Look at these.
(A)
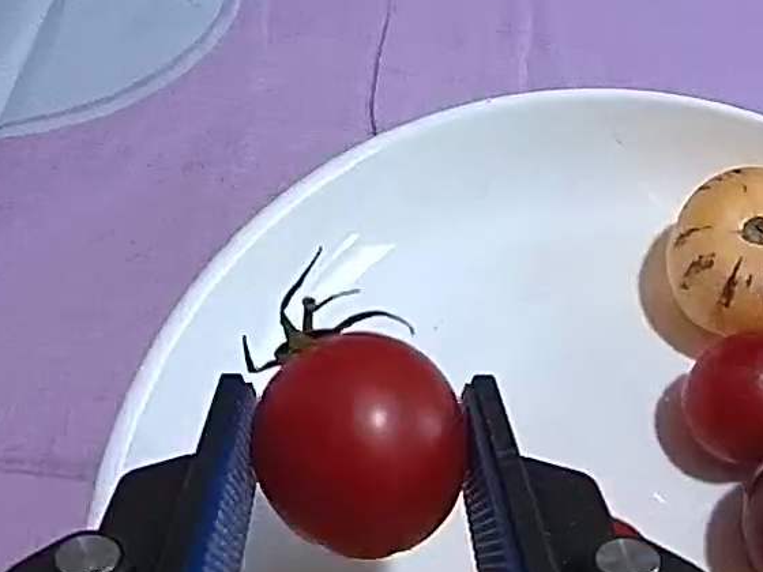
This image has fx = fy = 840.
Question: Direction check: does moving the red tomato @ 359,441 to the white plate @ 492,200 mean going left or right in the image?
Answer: Right.

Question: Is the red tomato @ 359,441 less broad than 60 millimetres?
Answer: Yes.

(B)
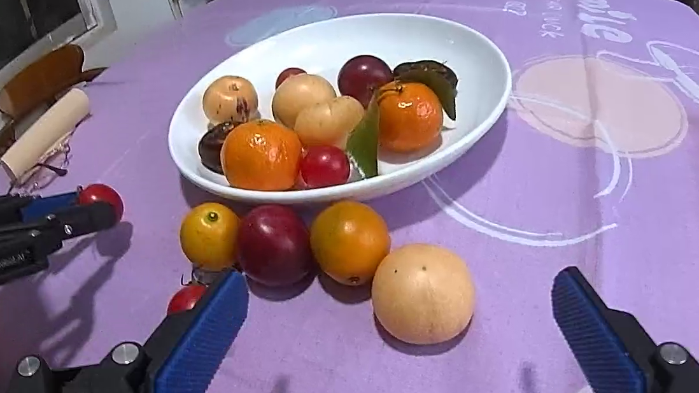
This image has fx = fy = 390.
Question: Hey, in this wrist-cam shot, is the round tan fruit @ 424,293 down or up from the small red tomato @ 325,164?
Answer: Down.

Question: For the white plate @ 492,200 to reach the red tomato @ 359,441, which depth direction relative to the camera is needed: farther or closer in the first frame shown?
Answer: Closer.

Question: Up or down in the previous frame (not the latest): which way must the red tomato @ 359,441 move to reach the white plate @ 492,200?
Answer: Up.

